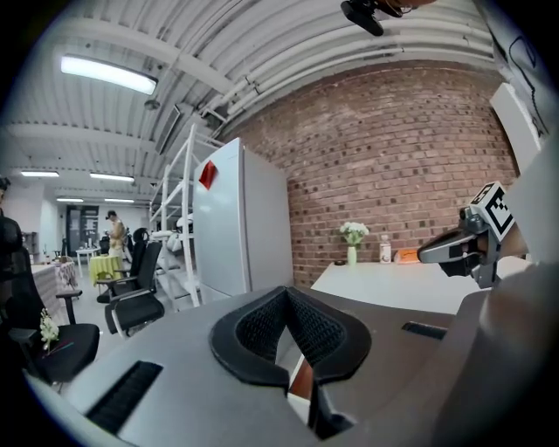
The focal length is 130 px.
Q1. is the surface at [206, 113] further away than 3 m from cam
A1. No.

